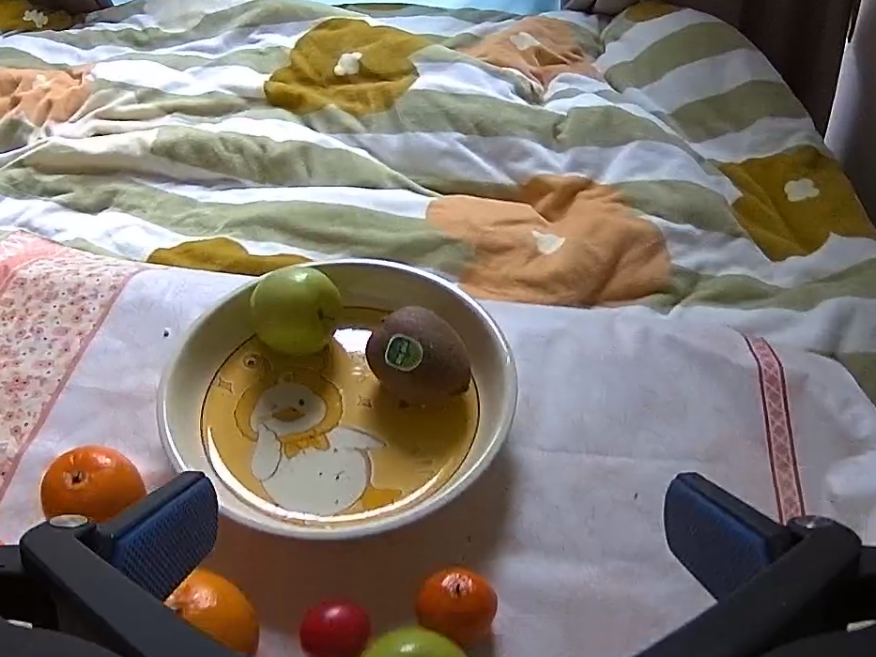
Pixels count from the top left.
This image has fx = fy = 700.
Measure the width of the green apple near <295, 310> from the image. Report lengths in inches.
Approximately 2.2 inches.
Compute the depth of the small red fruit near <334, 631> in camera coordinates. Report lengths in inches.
Estimated at 11.3 inches.
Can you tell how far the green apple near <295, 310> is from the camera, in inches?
The camera is 15.8 inches from the green apple near <295, 310>.
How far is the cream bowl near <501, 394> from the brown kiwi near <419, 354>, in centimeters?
roughly 5.0 centimeters
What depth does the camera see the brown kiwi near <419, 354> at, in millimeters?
Somewhere near 380 millimeters.
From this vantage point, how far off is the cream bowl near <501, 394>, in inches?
14.9 inches from the camera.
